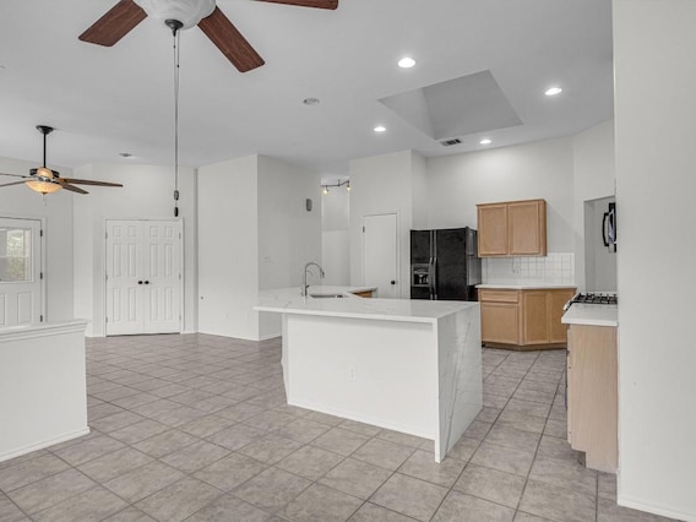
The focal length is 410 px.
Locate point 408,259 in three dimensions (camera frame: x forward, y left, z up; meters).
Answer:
(6.36, -0.95, 0.03)

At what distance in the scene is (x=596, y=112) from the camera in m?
4.83

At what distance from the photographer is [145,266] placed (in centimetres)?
724

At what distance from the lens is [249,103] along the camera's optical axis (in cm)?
441

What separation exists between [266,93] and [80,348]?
9.38 feet

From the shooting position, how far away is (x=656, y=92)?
2.04 metres

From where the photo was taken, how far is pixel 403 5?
270 centimetres

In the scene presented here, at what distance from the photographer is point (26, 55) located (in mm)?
3307

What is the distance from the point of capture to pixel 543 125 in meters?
5.29

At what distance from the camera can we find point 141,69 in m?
3.59

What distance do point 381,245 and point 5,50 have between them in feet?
16.1

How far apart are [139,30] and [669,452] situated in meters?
4.20

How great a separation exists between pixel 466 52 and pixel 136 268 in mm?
6363

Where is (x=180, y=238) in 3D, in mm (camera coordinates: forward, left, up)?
(7350, 3023, 409)

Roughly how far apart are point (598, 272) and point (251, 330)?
542cm

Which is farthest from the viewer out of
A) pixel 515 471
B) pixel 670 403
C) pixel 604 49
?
pixel 604 49

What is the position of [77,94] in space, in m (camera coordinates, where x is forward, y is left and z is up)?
(4.11, 2.73, 1.68)

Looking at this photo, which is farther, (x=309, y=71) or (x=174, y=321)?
(x=174, y=321)

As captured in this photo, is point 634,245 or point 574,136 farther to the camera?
point 574,136

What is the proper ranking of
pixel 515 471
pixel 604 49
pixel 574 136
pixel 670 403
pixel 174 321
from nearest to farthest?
pixel 670 403 < pixel 515 471 < pixel 604 49 < pixel 574 136 < pixel 174 321

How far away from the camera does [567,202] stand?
583 centimetres

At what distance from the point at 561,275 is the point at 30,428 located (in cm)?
616

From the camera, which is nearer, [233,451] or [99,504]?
[99,504]
